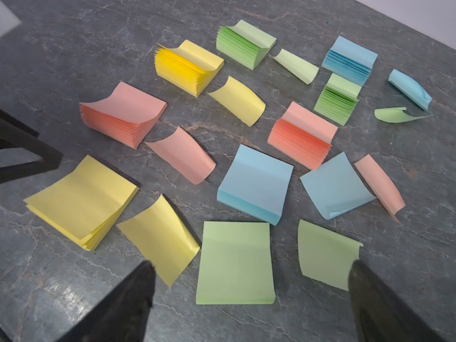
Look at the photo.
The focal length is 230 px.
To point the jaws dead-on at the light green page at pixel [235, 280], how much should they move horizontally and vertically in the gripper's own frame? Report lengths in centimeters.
left by 1.6, then down by 13.9

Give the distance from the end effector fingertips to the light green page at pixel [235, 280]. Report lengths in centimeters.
16.9

